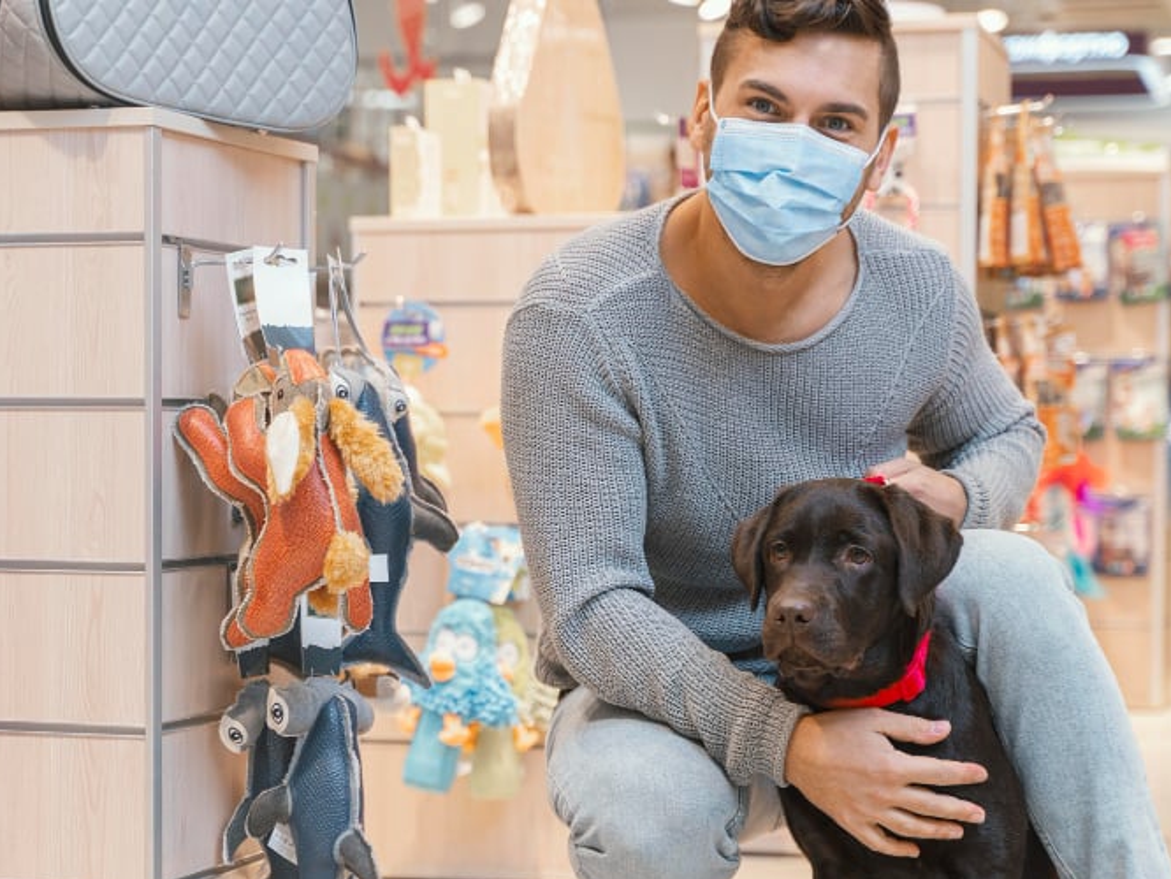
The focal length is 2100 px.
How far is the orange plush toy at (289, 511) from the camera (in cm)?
243.0
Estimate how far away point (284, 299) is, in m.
2.529
